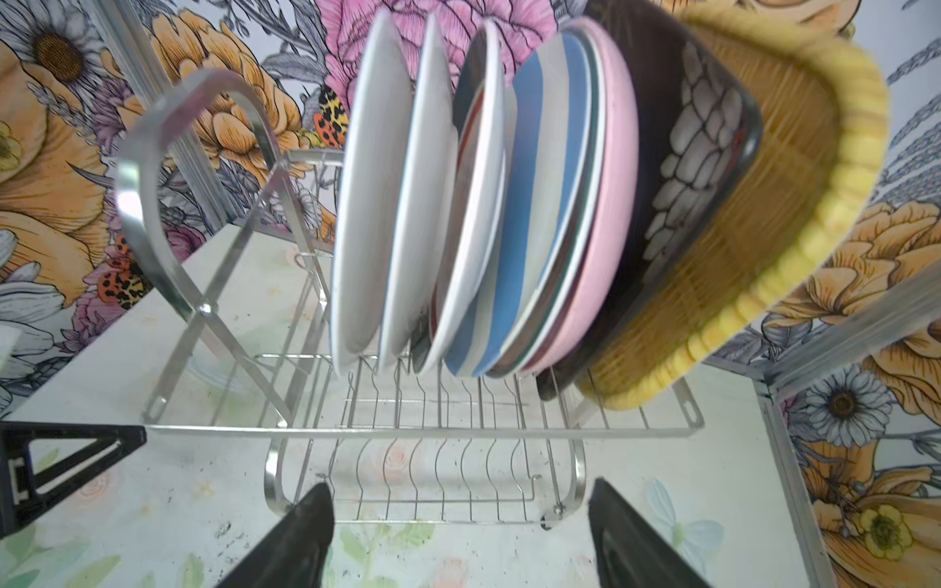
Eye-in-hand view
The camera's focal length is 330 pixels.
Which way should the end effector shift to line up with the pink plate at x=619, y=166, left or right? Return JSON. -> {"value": "right"}
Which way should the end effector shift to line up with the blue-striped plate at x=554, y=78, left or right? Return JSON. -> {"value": "right"}
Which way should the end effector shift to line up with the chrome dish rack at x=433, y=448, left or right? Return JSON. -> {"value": "left"}
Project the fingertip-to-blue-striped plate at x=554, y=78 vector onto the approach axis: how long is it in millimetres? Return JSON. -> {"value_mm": 117}
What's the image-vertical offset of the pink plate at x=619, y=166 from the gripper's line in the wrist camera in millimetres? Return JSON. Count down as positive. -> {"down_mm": -77}
